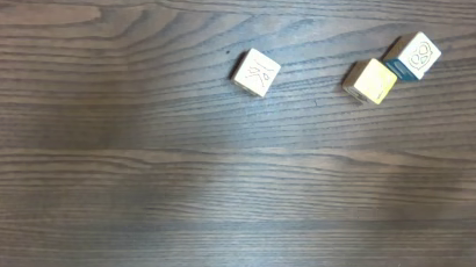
A curtain drawn sideways across the camera's view hides the yellow wooden cube located at (369, 83) sooner than the pale cream wooden cube located at (258, 70). Was it drawn from the right or left?
[A] left
[B] right
=> B
Suppose a light puff of air blows the blue-lettered cream block located at (413, 55) slightly toward the camera's left. Do the blue-lettered cream block located at (413, 55) and the pale cream wooden cube located at (258, 70) end up closer together or further apart?
[A] closer together
[B] further apart
=> A
Should a planner that only sees the right half of the picture be able to grasp the yellow wooden cube located at (369, 83)?
[A] yes
[B] no
=> A
Which way should the blue-lettered cream block located at (413, 55) slide to reach the farther side edge of the photo, left or right?
[A] right
[B] left
=> B
